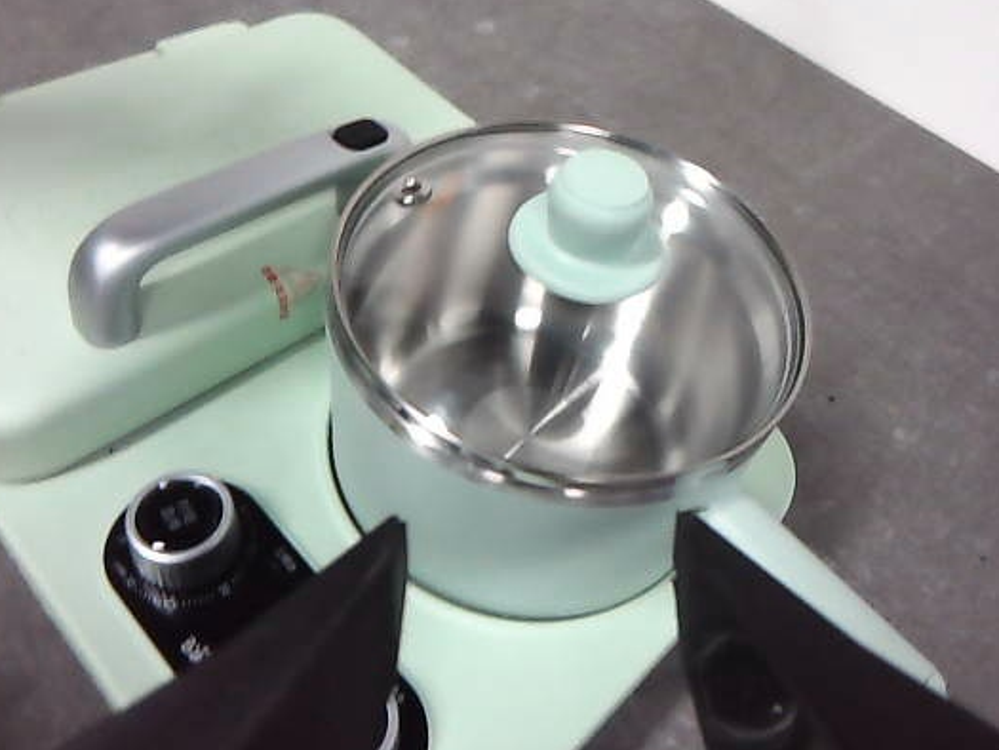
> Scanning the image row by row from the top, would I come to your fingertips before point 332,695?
yes
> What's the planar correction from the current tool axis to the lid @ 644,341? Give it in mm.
39 to the right / 46 down
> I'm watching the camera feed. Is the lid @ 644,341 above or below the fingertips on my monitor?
above
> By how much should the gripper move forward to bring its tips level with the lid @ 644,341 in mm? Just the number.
195
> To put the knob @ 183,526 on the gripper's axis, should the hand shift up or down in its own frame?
down
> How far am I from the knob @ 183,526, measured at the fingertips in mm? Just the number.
194
